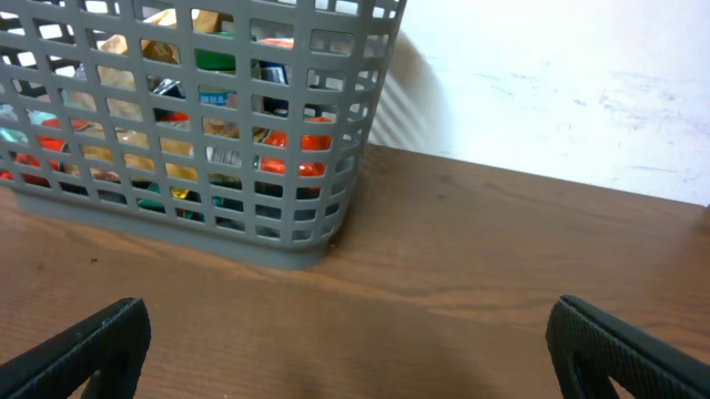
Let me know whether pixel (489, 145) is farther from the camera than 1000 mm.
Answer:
No
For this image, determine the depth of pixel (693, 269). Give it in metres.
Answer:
0.442 m
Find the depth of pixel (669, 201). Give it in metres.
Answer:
0.604 m
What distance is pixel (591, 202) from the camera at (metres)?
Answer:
0.560 m
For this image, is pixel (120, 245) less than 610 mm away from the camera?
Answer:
Yes
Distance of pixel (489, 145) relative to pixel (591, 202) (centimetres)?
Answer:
17.8 cm
